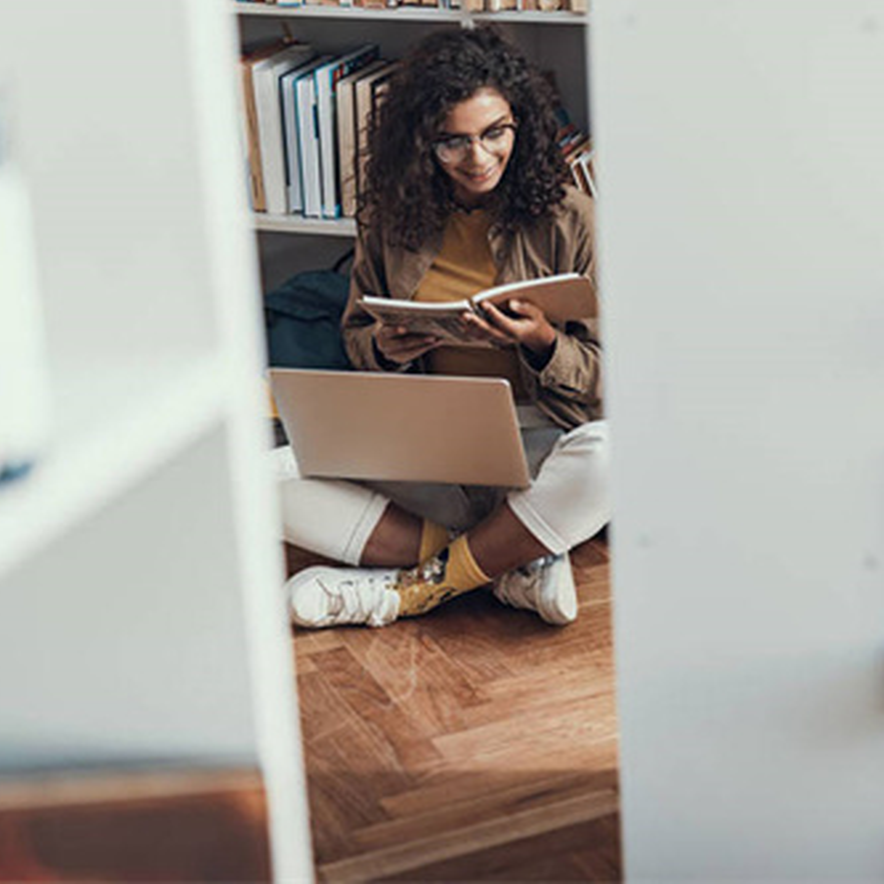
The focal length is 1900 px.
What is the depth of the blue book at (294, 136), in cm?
382.8
